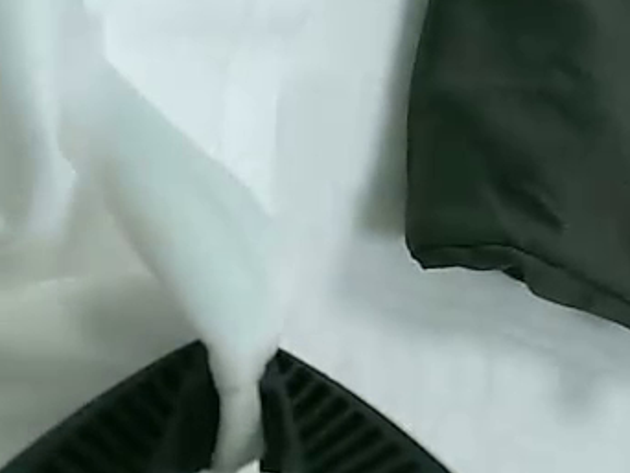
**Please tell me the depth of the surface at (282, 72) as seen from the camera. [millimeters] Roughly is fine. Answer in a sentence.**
Looking through the camera, the surface at (282, 72) is about 235 millimetres away.

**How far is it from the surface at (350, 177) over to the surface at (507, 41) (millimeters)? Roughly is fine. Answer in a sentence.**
The Euclidean distance from the surface at (350, 177) to the surface at (507, 41) measures 56 millimetres.

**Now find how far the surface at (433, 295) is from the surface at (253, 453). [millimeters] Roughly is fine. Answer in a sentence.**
The straight-line distance between the surface at (253, 453) and the surface at (433, 295) is 115 millimetres.

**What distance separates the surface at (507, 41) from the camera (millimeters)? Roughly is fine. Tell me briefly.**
The surface at (507, 41) is at a depth of 228 millimetres.

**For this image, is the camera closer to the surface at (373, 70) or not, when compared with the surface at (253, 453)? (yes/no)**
no

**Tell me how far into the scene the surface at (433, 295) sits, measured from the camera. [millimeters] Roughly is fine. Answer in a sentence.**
The surface at (433, 295) appears at a camera distance of 236 millimetres.

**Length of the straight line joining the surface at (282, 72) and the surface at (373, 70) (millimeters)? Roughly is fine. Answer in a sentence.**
In the real scene, the surface at (282, 72) and the surface at (373, 70) are separated by 27 millimetres, point to point.

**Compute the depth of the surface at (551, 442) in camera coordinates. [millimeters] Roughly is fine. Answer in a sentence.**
From the lens, the surface at (551, 442) is about 237 millimetres away.

